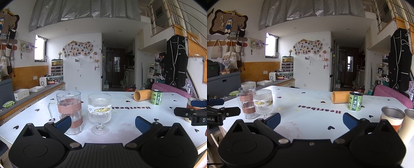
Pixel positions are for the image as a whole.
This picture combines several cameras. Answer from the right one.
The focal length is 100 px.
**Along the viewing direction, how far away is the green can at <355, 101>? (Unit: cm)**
44cm.

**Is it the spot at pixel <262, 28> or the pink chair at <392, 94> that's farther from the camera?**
The spot at pixel <262, 28>.

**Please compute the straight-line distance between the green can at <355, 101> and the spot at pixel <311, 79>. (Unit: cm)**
252cm.

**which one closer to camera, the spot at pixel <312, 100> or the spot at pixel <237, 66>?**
The spot at pixel <312, 100>.

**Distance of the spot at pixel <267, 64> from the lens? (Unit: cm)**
255cm.

